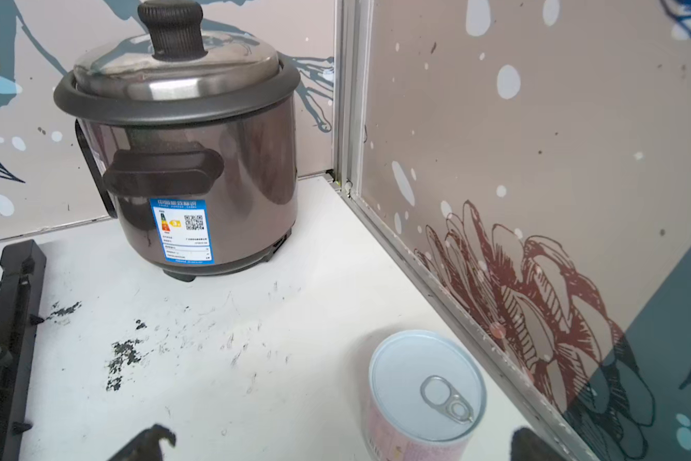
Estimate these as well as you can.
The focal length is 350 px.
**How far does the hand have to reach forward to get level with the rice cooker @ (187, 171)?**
~0.195 meters

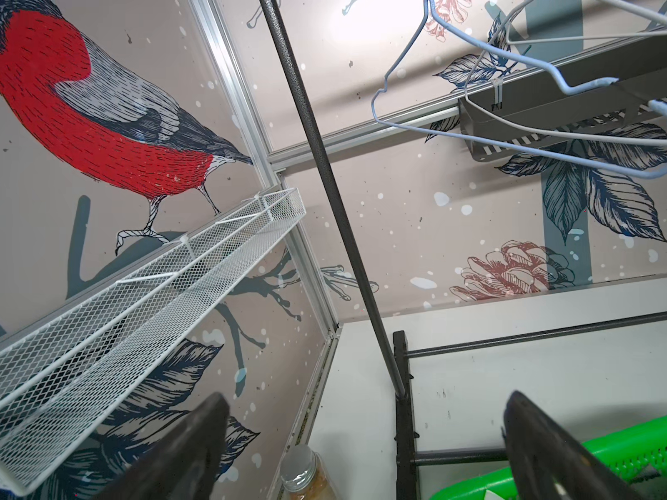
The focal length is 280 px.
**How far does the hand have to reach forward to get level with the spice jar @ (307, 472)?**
~0.118 meters

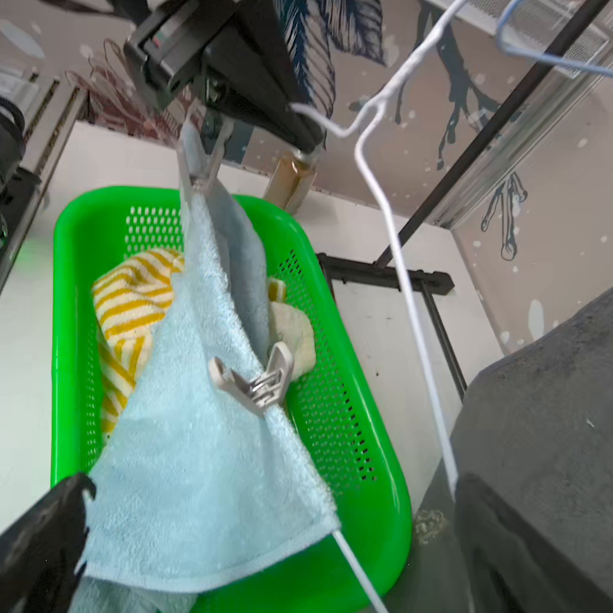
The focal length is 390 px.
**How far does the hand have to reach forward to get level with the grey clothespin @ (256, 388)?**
~0.090 meters

